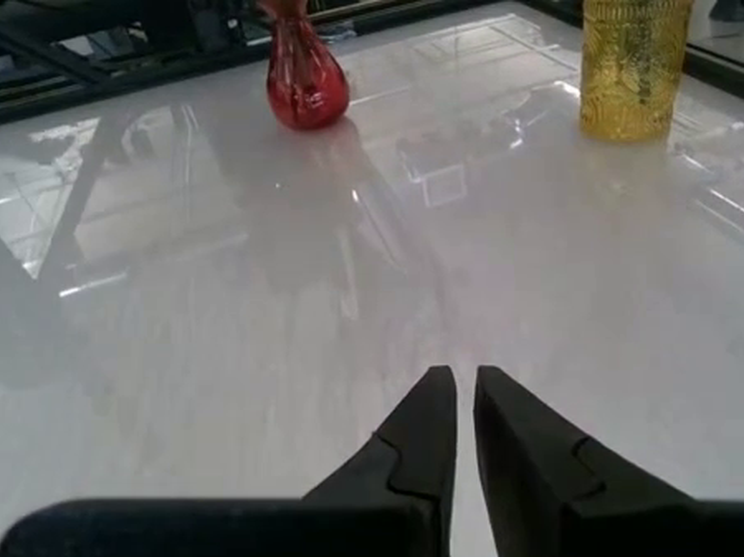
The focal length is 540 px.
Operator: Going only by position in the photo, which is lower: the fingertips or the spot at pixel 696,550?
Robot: In the photo, the spot at pixel 696,550 appears lower than the fingertips.
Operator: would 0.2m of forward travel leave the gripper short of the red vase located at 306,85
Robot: yep
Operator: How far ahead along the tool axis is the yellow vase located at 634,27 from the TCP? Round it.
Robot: 0.25m more.
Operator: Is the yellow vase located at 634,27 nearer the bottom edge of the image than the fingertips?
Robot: Nope.
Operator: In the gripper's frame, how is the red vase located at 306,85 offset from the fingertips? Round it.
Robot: Go 0.10m left, 0.07m up and 0.36m forward.
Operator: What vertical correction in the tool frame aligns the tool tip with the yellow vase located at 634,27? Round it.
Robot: You need 0.10m up.
